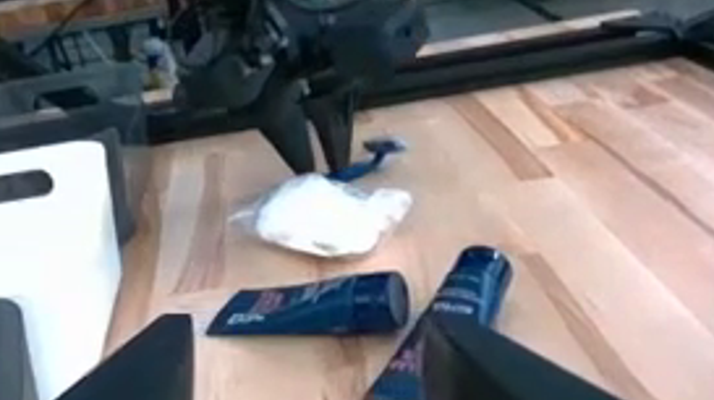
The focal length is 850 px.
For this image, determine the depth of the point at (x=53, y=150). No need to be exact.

20 inches

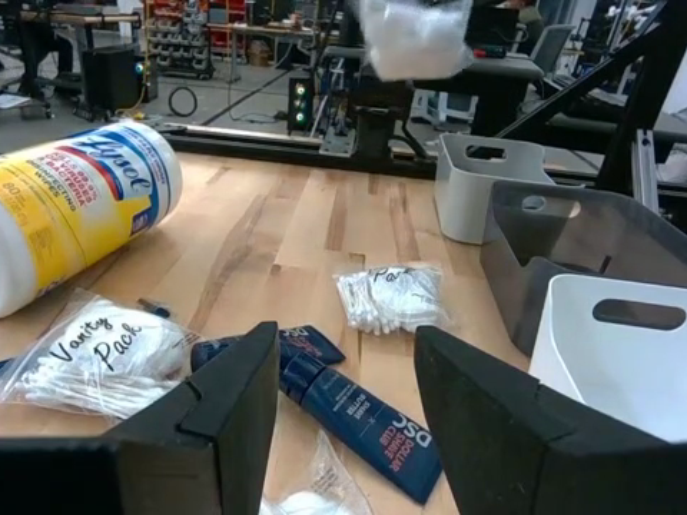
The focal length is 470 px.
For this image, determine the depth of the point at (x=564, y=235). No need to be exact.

20 inches

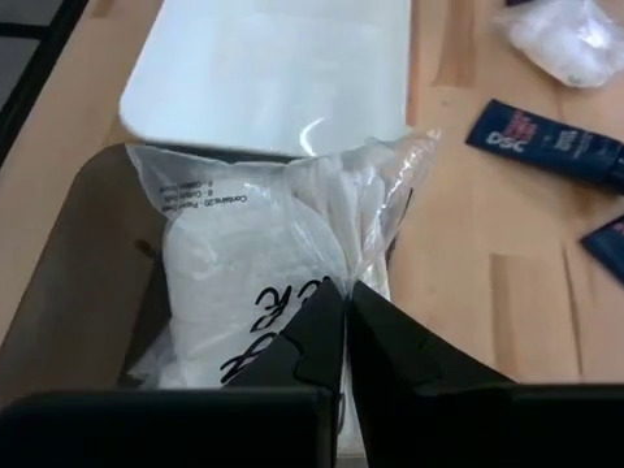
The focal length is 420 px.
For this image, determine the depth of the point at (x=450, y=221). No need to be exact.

10 inches

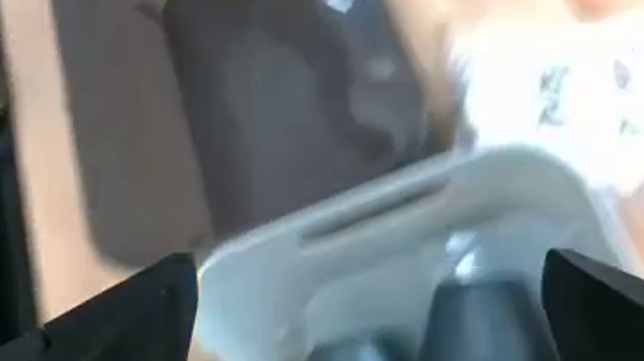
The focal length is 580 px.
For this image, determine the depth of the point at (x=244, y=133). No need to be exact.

12 inches

